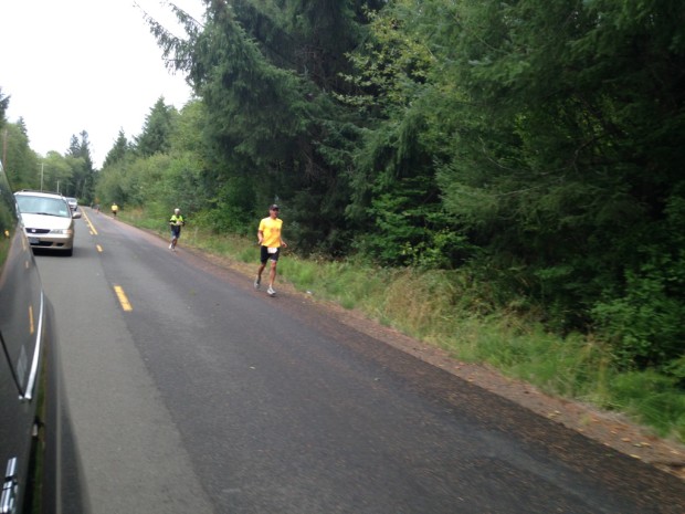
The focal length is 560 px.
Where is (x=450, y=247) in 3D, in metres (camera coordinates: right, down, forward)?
(2.51, -0.23, 12.99)

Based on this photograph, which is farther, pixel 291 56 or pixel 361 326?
pixel 291 56

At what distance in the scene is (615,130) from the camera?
8211 mm

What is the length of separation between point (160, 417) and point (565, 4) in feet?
20.5

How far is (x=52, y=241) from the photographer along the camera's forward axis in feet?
50.7

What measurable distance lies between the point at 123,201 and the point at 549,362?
264 ft

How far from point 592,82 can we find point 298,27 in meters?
12.1

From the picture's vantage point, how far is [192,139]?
28250 mm

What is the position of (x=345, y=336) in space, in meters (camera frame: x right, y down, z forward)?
(0.04, 1.21, 8.46)

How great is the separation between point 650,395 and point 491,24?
200 inches

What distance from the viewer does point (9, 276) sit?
235cm

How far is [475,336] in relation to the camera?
8609mm

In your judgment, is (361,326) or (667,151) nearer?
(667,151)

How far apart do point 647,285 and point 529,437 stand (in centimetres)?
329

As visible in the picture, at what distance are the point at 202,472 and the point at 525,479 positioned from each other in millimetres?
2240

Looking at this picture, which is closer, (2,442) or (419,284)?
(2,442)

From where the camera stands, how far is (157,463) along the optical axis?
3.83m

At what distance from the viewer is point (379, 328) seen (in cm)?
963

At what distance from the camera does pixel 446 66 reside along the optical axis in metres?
8.49

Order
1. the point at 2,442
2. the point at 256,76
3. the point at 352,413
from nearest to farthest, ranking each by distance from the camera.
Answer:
the point at 2,442 → the point at 352,413 → the point at 256,76

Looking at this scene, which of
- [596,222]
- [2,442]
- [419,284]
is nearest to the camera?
[2,442]

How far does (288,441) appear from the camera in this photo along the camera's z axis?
433 centimetres

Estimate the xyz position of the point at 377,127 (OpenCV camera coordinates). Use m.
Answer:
(1.00, -3.71, 16.00)
